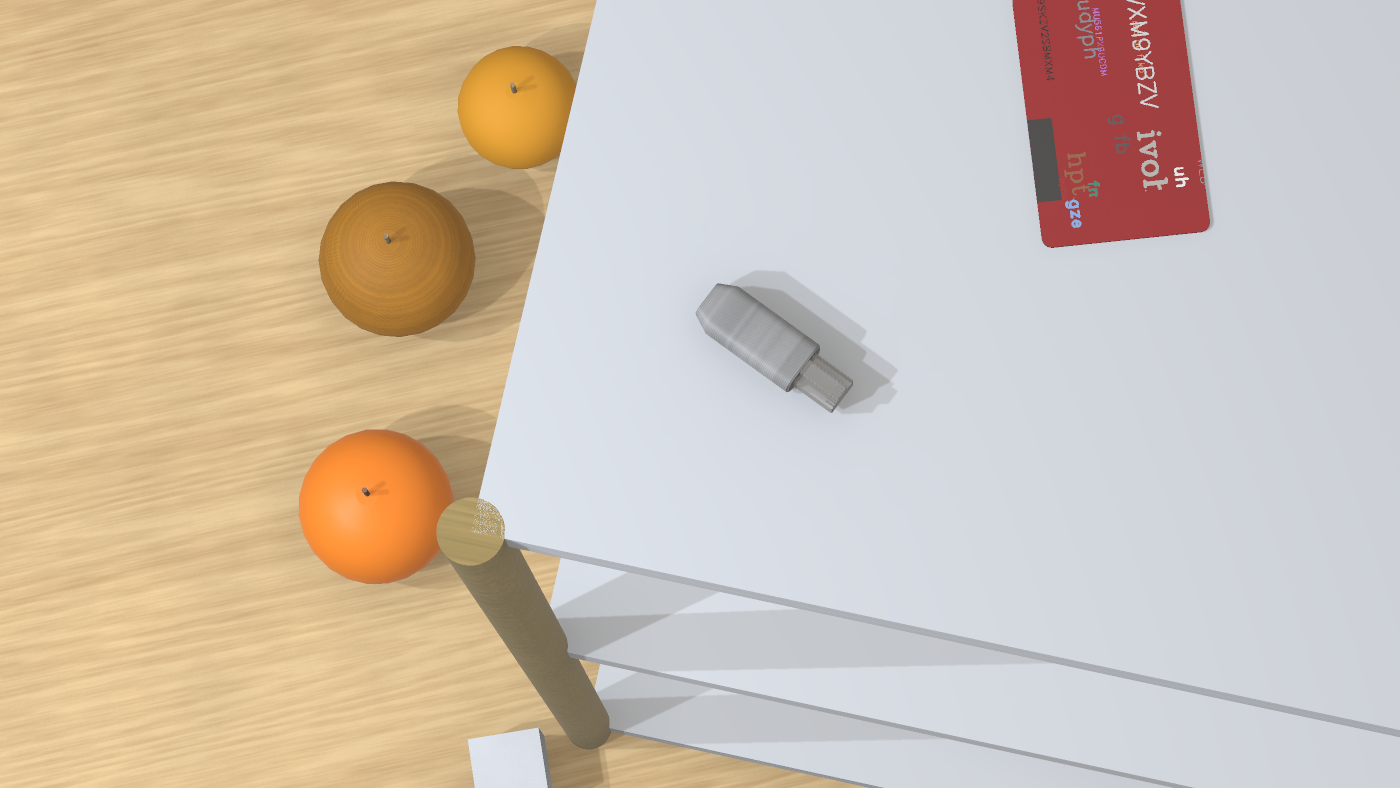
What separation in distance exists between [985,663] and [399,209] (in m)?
0.423

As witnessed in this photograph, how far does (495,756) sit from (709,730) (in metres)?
0.102

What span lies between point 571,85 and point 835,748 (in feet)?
1.131

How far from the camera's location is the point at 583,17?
5.546ft

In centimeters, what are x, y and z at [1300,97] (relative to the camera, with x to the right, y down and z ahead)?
(19.3, -9.5, 108.8)

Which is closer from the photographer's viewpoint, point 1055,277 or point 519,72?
point 1055,277

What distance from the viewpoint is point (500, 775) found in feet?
5.183

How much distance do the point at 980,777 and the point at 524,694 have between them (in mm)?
221

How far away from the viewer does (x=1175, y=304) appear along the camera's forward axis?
107.5cm

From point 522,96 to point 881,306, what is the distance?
1.893 ft

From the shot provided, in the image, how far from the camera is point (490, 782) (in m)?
1.579

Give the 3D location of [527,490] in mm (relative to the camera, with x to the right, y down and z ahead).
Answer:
(-55, 31, 1070)

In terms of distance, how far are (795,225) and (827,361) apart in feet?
0.151

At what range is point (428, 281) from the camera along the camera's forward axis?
1.602 metres

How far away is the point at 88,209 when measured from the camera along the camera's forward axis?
1.679 m

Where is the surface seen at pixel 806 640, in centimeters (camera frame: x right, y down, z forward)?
(4.2, 9.7, 133.2)

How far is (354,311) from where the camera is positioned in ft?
5.290

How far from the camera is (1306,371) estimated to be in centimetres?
106.9

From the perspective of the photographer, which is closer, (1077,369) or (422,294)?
(1077,369)

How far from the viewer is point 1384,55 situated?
42.91 inches
